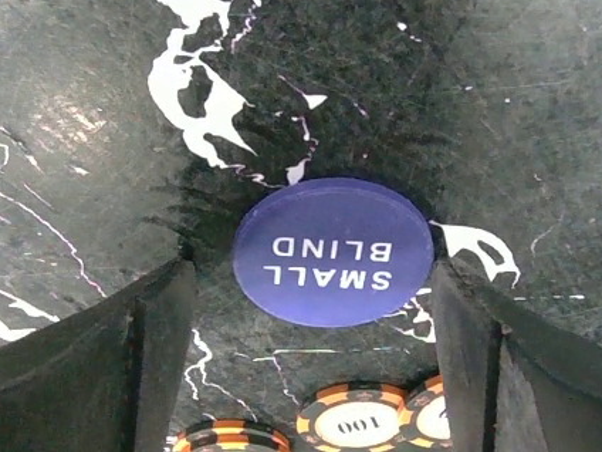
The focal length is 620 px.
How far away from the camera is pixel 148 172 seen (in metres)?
0.133

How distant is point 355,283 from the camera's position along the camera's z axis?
0.497 feet

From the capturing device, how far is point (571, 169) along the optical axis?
13.1 centimetres

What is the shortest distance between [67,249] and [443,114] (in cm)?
9.2

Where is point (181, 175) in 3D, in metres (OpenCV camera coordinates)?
(-0.025, -0.011, 0.134)

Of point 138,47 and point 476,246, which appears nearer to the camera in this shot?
point 138,47

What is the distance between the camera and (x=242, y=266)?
14.8 centimetres

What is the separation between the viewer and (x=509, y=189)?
0.444 ft

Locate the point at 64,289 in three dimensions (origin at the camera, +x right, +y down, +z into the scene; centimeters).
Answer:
(-5.9, 1.6, 15.9)

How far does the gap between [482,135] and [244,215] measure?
0.181 feet

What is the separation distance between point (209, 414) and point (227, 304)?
55 millimetres

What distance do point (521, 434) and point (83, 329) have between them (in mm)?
67

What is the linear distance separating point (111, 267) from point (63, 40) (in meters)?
0.060

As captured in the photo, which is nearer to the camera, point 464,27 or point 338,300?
point 464,27

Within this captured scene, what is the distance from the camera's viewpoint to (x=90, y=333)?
0.097 metres

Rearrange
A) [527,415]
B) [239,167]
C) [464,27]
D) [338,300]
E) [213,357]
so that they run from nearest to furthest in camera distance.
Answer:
1. [527,415]
2. [464,27]
3. [239,167]
4. [338,300]
5. [213,357]

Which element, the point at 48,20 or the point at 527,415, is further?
the point at 48,20

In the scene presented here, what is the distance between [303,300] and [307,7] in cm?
7.5

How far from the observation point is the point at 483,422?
0.097 meters

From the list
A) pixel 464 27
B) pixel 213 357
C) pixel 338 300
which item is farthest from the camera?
pixel 213 357

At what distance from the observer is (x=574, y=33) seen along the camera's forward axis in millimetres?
109

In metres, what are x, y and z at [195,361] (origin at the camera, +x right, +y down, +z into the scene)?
(-0.030, 0.038, 0.180)

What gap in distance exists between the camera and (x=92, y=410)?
91 mm
